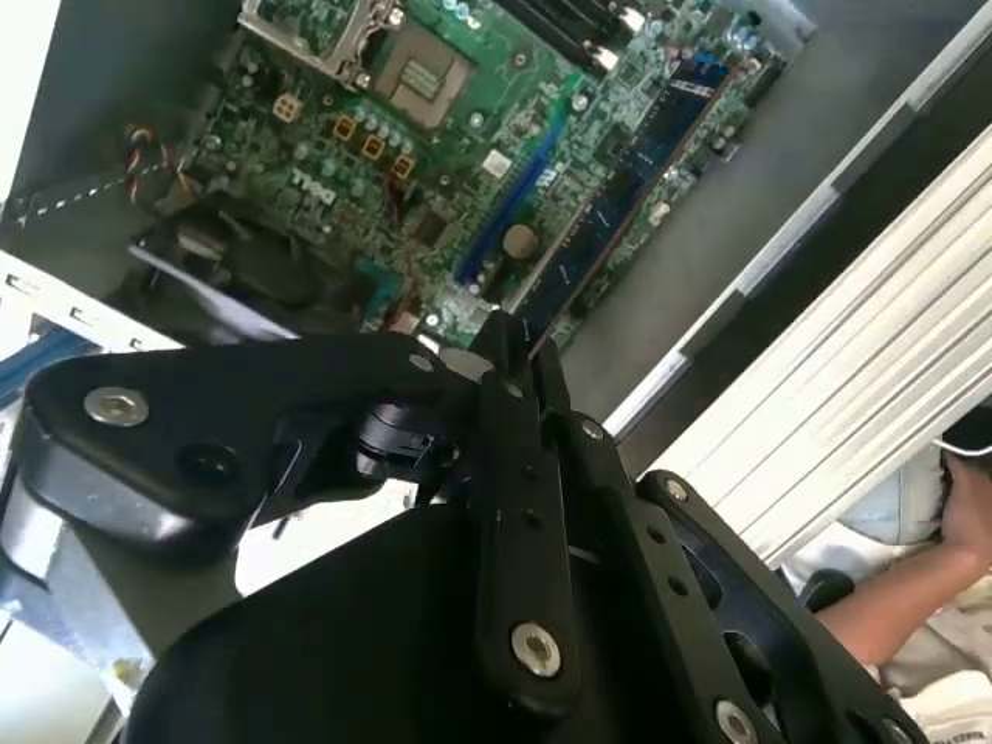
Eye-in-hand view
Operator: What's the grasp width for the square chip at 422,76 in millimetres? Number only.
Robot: 42
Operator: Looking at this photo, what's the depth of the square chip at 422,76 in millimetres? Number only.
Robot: 326
